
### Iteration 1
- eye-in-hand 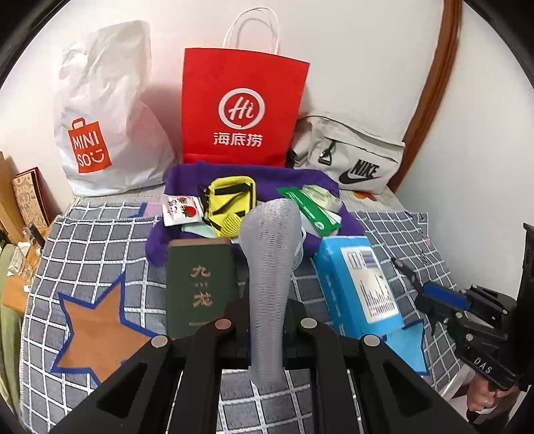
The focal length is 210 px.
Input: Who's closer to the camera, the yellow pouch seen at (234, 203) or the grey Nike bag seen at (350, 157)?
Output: The yellow pouch
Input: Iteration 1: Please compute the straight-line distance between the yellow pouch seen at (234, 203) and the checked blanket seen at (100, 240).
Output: 240 millimeters
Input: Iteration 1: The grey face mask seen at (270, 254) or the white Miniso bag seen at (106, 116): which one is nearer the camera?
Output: The grey face mask

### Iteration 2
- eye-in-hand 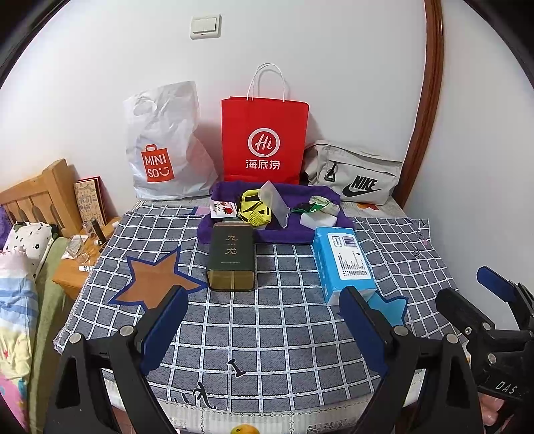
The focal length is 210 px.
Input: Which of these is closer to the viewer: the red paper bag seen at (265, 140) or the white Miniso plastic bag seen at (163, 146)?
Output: The white Miniso plastic bag
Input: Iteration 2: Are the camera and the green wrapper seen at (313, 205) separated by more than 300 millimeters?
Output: Yes
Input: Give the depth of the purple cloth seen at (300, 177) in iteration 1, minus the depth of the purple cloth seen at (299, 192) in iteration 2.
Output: -146 millimeters
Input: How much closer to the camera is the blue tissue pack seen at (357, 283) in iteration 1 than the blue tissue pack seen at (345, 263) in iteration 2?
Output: 106 millimeters
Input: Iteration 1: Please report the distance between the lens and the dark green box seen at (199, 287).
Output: 199 millimeters
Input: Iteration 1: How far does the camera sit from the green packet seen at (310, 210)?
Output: 355 millimeters
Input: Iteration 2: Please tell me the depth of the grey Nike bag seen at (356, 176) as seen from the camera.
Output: 568 millimeters
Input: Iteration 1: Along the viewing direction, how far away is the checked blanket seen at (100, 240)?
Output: 266 millimeters
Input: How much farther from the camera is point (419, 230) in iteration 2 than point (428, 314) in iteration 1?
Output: 406 millimeters
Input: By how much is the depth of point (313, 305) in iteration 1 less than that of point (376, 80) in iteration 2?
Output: 203 millimeters
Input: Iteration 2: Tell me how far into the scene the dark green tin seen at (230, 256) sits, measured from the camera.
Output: 338 millimeters
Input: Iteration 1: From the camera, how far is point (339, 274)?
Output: 255 millimeters
